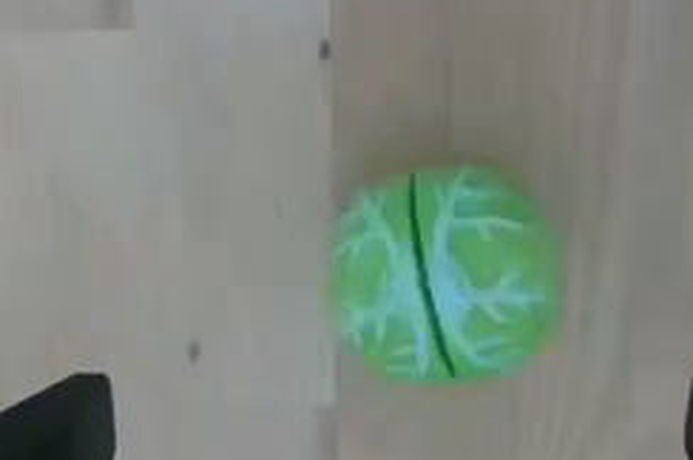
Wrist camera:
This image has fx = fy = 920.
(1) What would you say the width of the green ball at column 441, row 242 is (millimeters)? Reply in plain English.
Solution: It measures about 47 millimeters.
